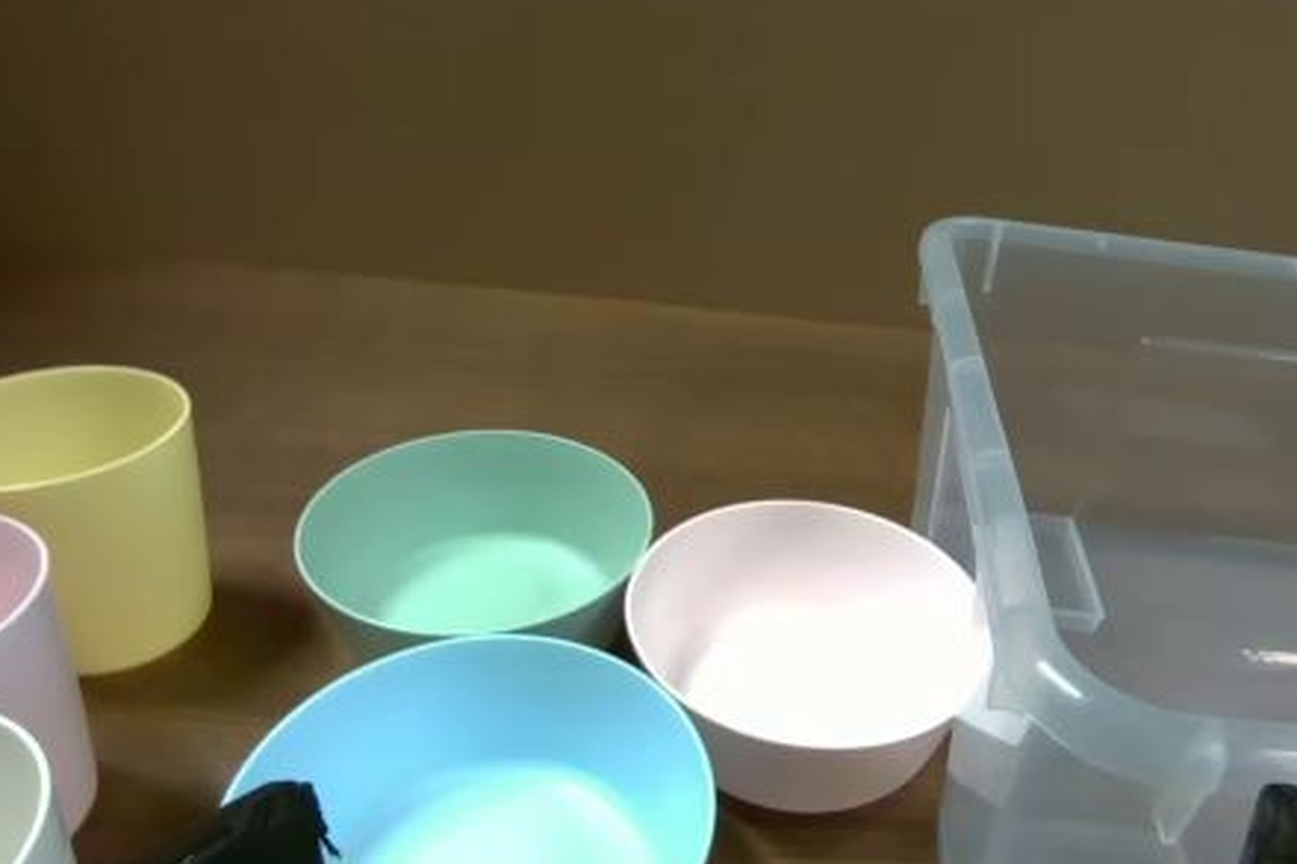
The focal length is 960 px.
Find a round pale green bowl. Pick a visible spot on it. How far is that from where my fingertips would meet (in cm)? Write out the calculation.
Where the fingertips would meet: pixel (780, 830), depth ≈ 9.5 cm
Round pale green bowl: pixel (476, 535), depth ≈ 39.9 cm
Forward = object depth - fingertip depth = 39.9 - 9.5 = 30.4 cm
Right of the fingertips ≈ -13.0 cm
Down from the fingertips ≈ -1.6 cm
Straight-line distance = sqrt(forward^2 + right^2 + down^2) = sqrt(30.4^2 + (-13.0)^2 + (-1.6)^2) = 33.1 cm
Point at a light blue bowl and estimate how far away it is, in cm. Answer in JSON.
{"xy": [502, 759], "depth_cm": 29.5}
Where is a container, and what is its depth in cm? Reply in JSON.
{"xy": [809, 638], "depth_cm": 36.8}
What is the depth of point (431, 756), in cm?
28.7
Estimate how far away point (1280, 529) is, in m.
0.434
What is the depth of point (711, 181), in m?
0.574
